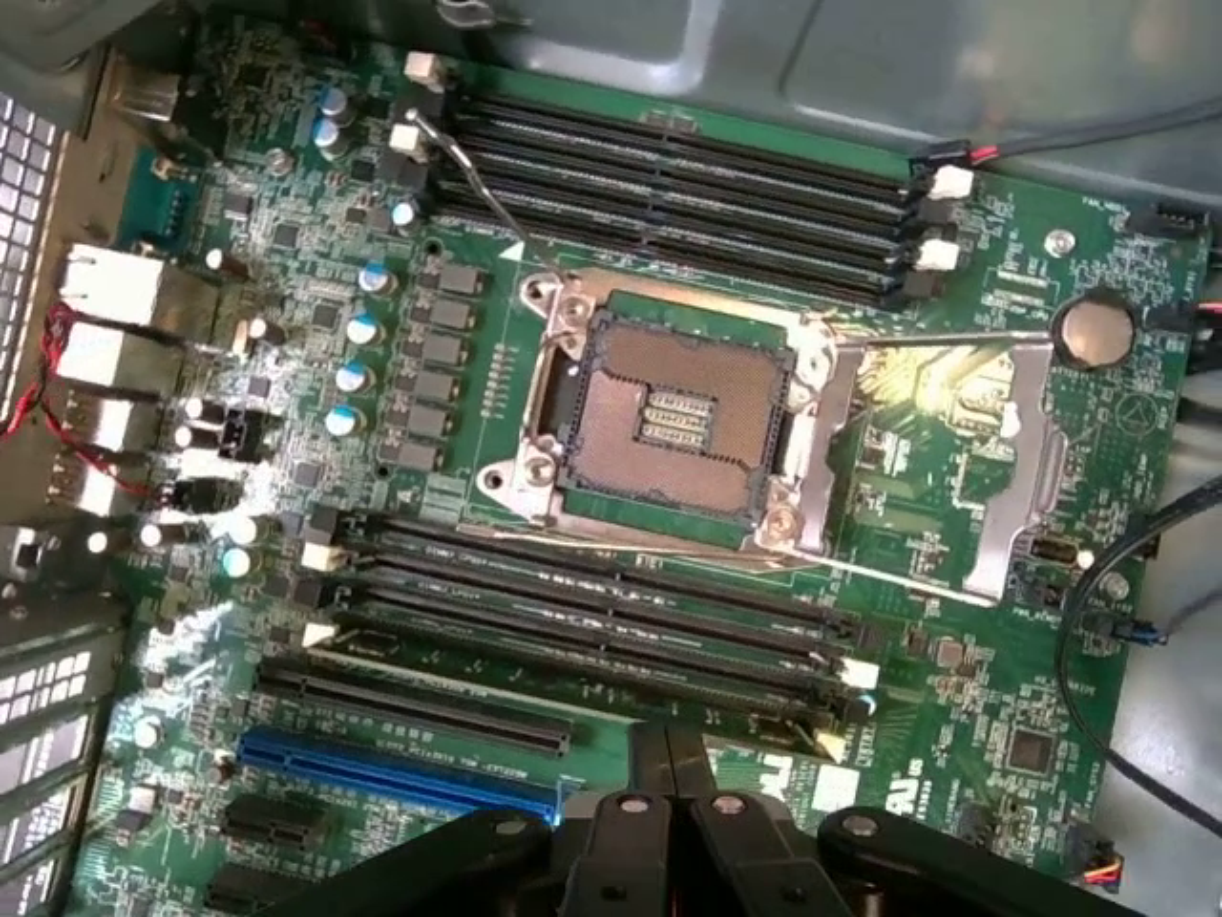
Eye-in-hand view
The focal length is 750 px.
Operator: How wide is the CPU socket where the fingers would close on it, in centimetres? Reply in plain English.
Robot: The breadth of the CPU socket is about 5.9 centimetres.
Operator: How far away does the CPU socket sit from the point where this was shot, in centimetres? Reply in plain English.
Robot: The CPU socket has a depth from the camera of 22.1 centimetres.
Operator: Please compute the straight-line distance between the CPU socket located at x=657, y=423 and the motherboard located at x=1011, y=671. (in centimetres) Reply in plain English.
Robot: The vector from the CPU socket to the motherboard has a length of 12.6 centimetres.
Operator: Give me the depth of the motherboard. (in centimetres) Reply in plain English.
Robot: The distance from the camera to the motherboard is 21.8 centimetres.
